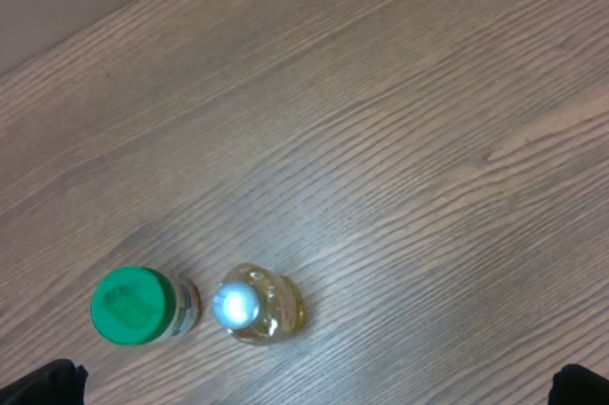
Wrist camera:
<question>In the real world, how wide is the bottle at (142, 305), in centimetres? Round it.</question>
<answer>approximately 6cm</answer>
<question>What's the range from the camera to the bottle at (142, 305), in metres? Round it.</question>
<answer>approximately 0.39m</answer>
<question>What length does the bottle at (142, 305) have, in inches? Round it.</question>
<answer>approximately 4in</answer>
